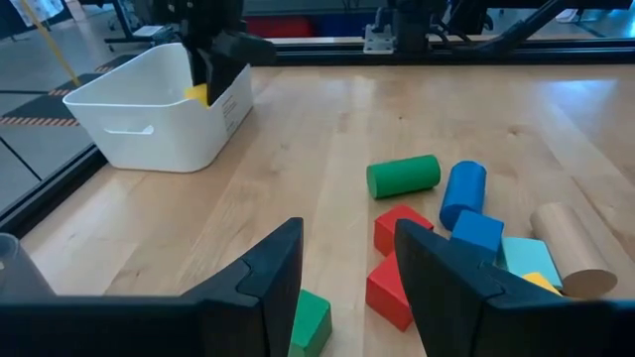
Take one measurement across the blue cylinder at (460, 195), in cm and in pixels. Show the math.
Physical span ≈ 2.9 cm
Opposite edges: (445, 192), (483, 200)
Span in pixels = √((483 - 445)² + (200 - 192)²) = 39 px
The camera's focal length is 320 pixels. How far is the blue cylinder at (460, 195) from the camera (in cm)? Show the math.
Depth = focal length × physical span / span in pixels = 320 × 2.9 / 39 = 23.8 cm
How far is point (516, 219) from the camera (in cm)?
26.3
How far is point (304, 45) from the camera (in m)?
0.615
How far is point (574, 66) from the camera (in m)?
0.508
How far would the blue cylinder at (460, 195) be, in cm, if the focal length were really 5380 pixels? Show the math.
Depth = focal length × physical span / span in pixels = 5380 × 2.9 / 39 = 400.1 cm
